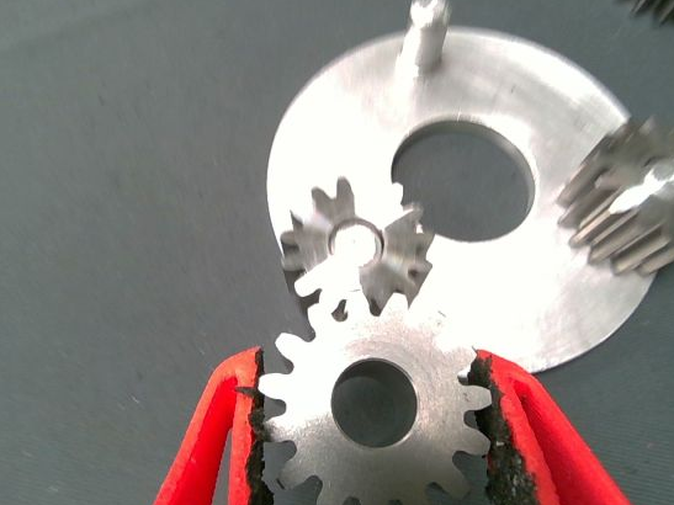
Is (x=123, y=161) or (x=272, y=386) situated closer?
(x=272, y=386)

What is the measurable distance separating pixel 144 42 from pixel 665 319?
228 millimetres

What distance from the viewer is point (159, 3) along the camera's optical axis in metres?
0.211

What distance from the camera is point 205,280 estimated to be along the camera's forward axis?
166 mm

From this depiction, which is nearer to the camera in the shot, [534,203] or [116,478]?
[116,478]

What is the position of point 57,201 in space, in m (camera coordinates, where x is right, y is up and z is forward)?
(-0.105, 0.019, 0.175)

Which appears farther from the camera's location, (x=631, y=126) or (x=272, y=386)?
(x=631, y=126)

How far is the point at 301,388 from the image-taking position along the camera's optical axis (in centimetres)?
8.3

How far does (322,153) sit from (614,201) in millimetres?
97

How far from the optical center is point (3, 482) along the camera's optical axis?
0.469 feet

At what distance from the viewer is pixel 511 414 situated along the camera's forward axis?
0.077 m

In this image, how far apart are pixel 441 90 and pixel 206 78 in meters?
0.095

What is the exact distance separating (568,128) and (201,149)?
0.139 meters

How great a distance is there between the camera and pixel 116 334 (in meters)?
0.159

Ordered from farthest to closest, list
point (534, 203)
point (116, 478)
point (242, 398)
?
point (534, 203), point (116, 478), point (242, 398)

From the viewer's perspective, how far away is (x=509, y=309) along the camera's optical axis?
158 mm

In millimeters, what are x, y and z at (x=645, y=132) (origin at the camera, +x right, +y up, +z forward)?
(94, 37, 148)

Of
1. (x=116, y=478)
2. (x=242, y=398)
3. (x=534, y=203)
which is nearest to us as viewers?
(x=242, y=398)

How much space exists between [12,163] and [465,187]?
17.3 cm

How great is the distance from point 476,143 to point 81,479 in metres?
0.178

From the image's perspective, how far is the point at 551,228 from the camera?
167 mm

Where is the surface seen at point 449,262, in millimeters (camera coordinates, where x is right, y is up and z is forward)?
(37, -3, 162)

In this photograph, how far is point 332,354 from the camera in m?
0.086
